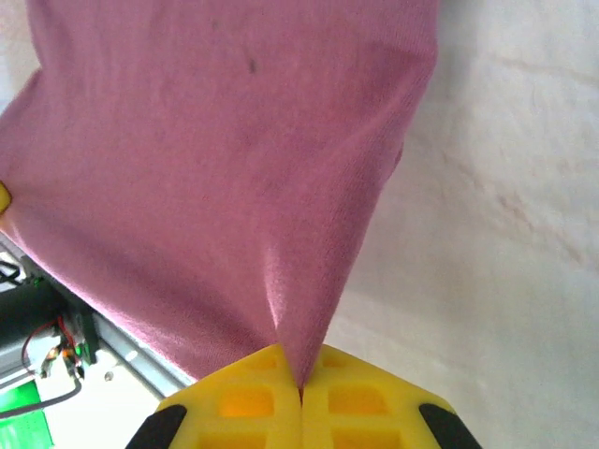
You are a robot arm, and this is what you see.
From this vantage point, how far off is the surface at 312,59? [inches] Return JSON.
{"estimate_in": 4.4}
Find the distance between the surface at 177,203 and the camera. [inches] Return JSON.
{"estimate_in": 6.2}
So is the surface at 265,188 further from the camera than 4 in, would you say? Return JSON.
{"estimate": true}
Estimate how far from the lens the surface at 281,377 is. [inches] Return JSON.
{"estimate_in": 2.9}
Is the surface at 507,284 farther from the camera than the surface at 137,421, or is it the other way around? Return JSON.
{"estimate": "surface at 137,421"}
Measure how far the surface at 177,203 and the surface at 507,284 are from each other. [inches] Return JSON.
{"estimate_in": 5.0}
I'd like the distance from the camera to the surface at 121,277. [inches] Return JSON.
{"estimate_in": 6.9}
